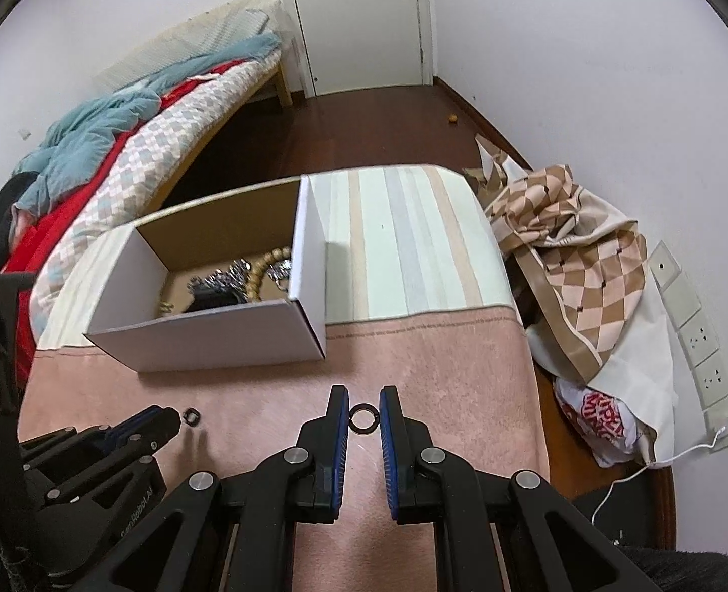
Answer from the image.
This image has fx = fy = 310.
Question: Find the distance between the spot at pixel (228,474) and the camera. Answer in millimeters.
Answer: 165 mm

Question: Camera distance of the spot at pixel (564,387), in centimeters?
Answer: 50.4 cm

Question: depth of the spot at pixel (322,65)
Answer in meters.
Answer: 1.739 m

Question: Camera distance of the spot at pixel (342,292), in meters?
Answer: 0.242 m

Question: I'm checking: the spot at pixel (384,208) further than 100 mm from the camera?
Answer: Yes

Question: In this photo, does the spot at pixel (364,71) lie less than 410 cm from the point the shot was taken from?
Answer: Yes

